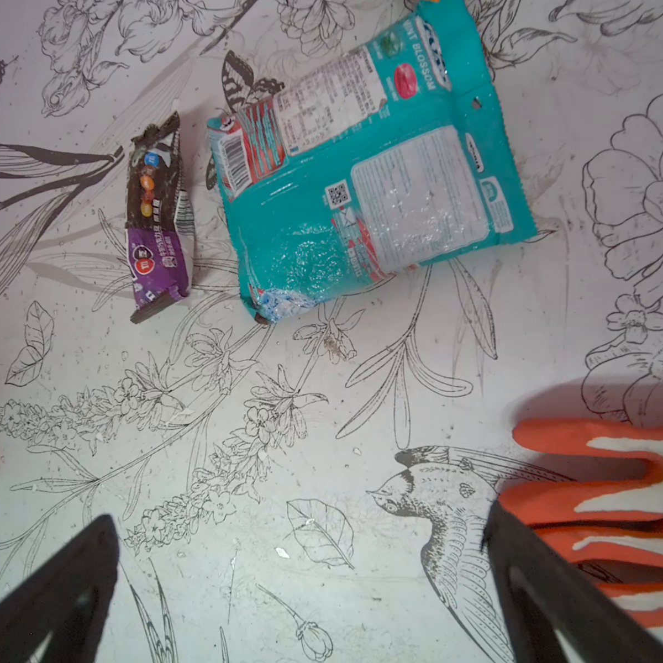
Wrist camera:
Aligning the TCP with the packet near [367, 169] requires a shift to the right.
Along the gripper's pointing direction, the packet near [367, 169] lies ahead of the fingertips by 15 cm.
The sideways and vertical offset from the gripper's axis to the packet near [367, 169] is 3 cm to the right and 7 cm up.
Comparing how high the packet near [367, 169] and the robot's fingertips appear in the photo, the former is higher.
